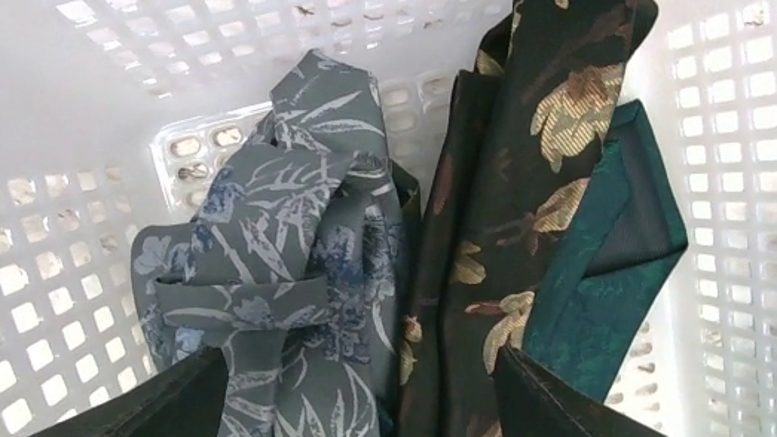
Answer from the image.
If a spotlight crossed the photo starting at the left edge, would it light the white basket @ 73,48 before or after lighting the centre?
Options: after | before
before
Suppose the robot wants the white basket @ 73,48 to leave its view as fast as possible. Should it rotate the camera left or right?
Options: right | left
right
